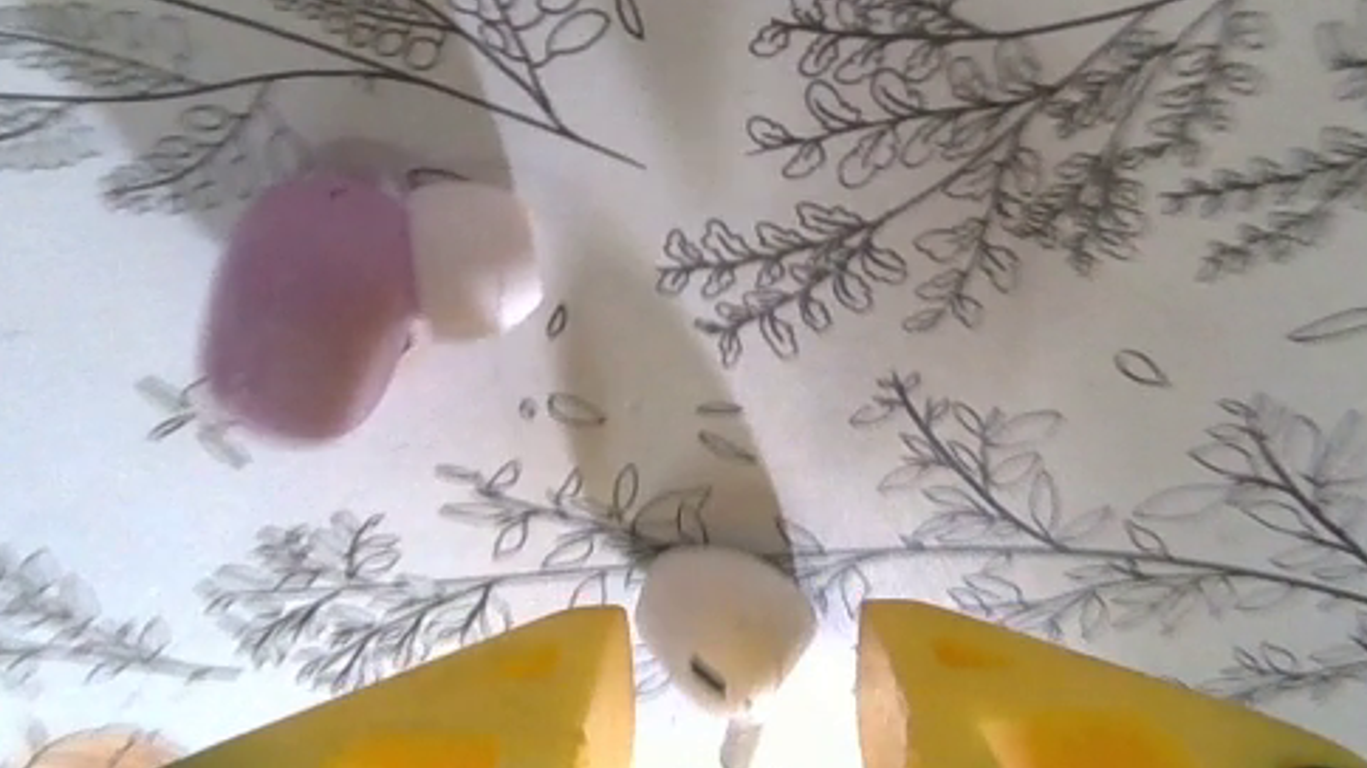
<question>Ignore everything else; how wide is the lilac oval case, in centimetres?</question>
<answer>1.4 centimeters.</answer>
